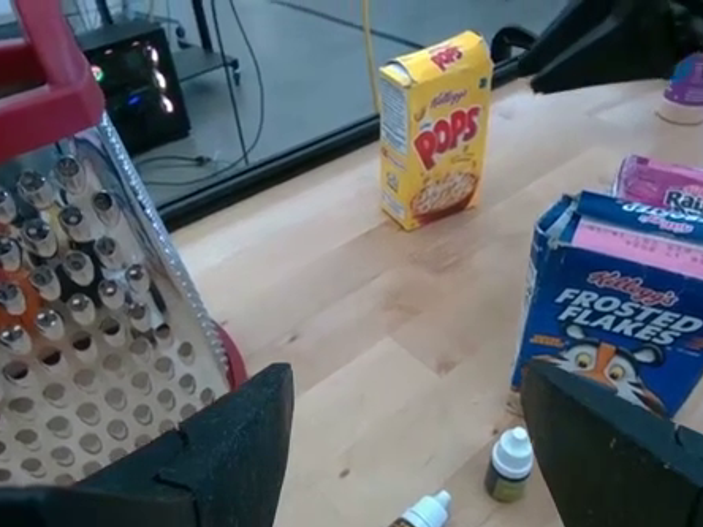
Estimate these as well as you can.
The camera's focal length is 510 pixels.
The side of the image the grater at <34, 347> must move toward to reach the blue carton at <643, 269> is the right.
In the photo, the blue carton at <643, 269> appears, relative to the small bottle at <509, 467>, more to the right.
In image terms, the vertical direction the small bottle must move to reach the blue carton at <643, 269> is up.
The answer for where the grater is vertically in the image relative to the small bottle is up.
